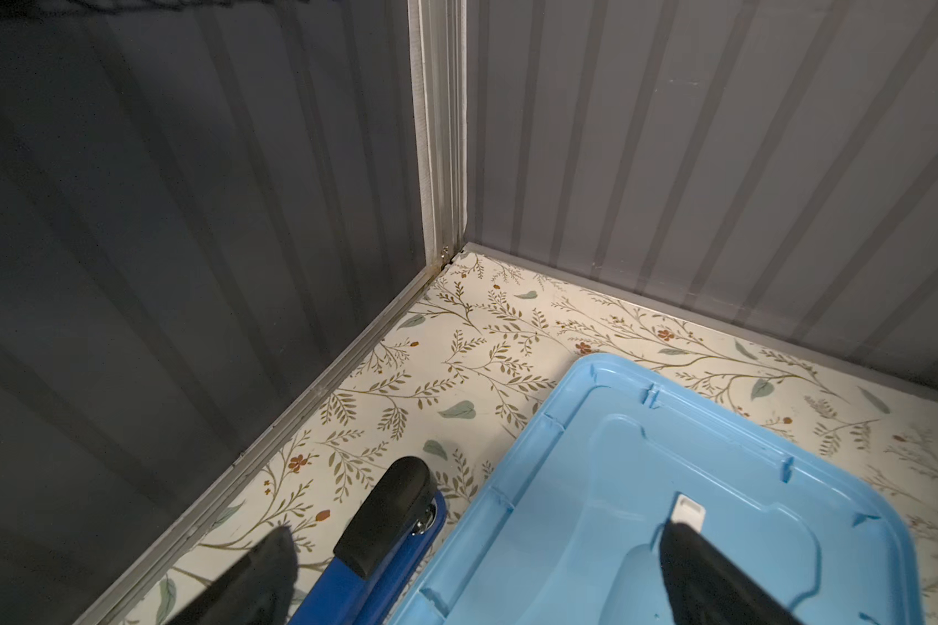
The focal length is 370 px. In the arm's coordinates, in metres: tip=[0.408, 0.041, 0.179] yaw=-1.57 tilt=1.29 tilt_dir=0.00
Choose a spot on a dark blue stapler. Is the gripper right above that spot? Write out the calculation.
Dark blue stapler: pixel (374, 553)
Spot straight below the gripper: below the image
Error right in the image ≈ -0.052 m
Error up in the image ≈ 0.039 m
Image right, in the arm's axes = (cos(yaw), sin(yaw)) = (cos(-1.57), sin(-1.57)) = (0.001, -1.000)
Image up, in the arm's axes = (-sin(yaw), cos(yaw)) = (1.000, 0.001)
Move = error right * image right + error up * image up = -0.052 * (0.001, -1.000) + 0.039 * (1.000, 0.001) = (0.039, 0.052) m
Target = tip + move = (0.408, 0.041) + (0.039, 0.052) = (0.447, 0.093) m
Distance to move = sqrt(0.039^2 + 0.052^2) = 0.065 m
Lined up (within 0.02 m)? 0.065 >= 0.02, so no
